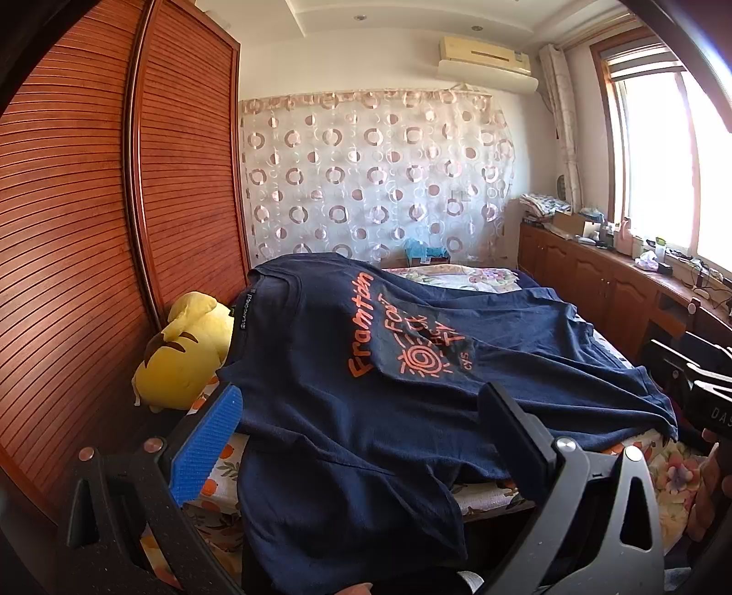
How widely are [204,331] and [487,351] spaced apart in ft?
2.100

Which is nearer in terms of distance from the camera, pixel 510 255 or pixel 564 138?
pixel 564 138

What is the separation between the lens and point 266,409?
28.0cm

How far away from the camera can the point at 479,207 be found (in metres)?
2.023

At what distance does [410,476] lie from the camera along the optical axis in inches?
8.05

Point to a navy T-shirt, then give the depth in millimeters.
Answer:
[366, 366], 329 millimeters

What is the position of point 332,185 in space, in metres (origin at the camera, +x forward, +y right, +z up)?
(2.038, -0.208, 0.950)

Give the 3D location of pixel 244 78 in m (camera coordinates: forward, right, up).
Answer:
(1.626, -0.953, 1.908)

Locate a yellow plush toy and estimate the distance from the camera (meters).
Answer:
(187, 353), 0.563 meters

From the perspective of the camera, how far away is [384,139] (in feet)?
6.140

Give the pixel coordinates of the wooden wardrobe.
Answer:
(115,206)

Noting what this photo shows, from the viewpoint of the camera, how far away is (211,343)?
2.131 feet

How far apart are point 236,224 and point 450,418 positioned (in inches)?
51.13

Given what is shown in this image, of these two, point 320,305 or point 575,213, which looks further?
point 575,213

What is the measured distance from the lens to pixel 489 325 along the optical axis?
45.0cm

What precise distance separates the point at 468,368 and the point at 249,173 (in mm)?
2271

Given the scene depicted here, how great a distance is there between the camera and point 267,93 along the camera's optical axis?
1.697m

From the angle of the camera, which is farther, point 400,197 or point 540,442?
point 400,197

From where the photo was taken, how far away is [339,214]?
2140mm

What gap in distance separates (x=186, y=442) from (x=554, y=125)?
9.609 feet
